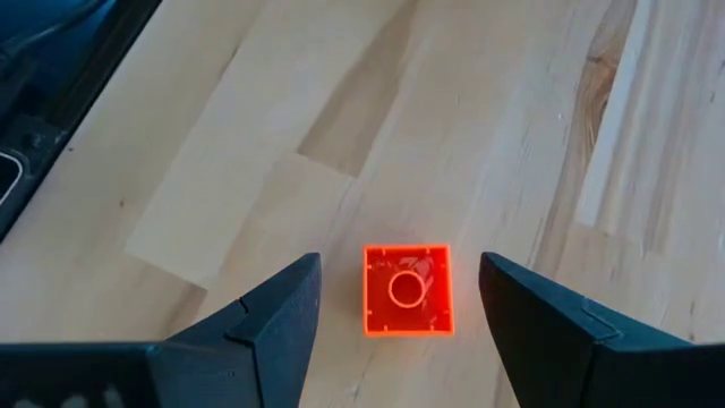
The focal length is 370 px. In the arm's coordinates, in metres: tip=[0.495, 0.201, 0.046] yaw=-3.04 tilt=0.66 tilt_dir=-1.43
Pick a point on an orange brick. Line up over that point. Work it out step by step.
Orange brick: at (409, 288)
Spot straight below the gripper: (401, 276)
Gap right in the picture ≈ 0.003 m
Gap up in the picture ≈ -0.004 m
Picture right, in the arm's axes = (cos(yaw), sin(yaw)) = (cos(-3.04), sin(-3.04)) = (-0.995, -0.101)
Picture up, in the arm's axes = (-sin(yaw), cos(yaw)) = (0.101, -0.995)
Move = gap right · picture right + gap up · picture up = 0.003 · (-0.995, -0.101) + (-0.004) · (0.101, -0.995) = (-0.003, 0.004) m
Goal = tip + move = (0.495, 0.201) + (-0.003, 0.004) = (0.492, 0.205) m
Length of the move = √((-0.003)² + 0.004²) = 0.005 m
Lined up before the move (within 0.02 m)? 0.005 < 0.02, so yes
